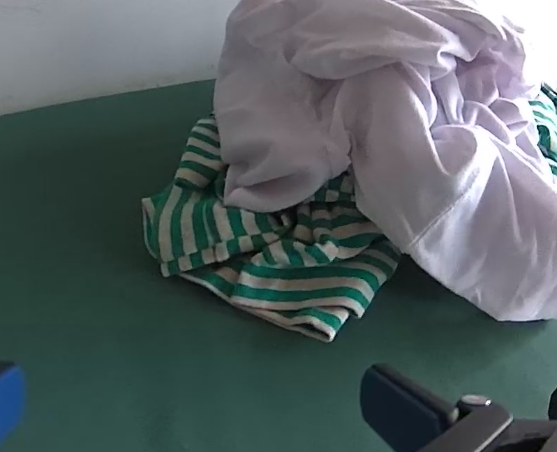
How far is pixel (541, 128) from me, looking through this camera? around 38.9 centimeters
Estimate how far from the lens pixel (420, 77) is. around 32.2 centimeters
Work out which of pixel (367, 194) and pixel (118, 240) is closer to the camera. pixel (367, 194)
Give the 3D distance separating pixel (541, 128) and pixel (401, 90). around 15.7 centimeters
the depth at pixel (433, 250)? around 32.0 centimeters
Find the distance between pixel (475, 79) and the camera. around 35.0 centimeters
